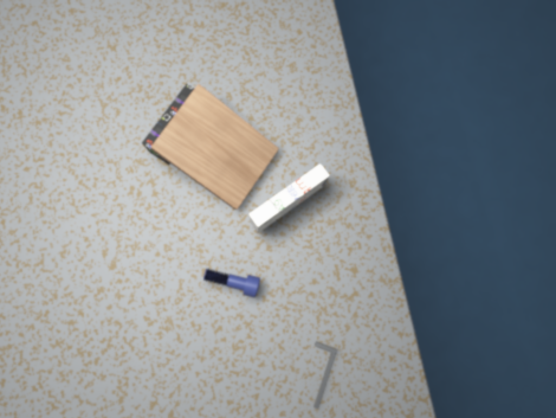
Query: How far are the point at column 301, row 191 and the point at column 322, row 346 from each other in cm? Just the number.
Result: 18.3
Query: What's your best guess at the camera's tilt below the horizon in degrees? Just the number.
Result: 79
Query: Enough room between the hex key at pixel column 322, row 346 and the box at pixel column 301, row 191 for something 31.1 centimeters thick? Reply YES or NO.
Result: NO
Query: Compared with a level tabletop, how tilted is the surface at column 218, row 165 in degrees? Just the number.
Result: 20
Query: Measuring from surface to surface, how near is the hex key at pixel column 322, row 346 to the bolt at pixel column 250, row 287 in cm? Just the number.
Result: 8.8
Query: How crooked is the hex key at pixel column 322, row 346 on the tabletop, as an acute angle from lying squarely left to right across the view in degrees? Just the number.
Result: 70
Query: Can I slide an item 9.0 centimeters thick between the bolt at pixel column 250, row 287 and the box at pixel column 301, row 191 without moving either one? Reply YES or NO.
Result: NO
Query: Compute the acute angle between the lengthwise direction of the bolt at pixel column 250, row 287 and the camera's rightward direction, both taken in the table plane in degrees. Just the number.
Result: 14
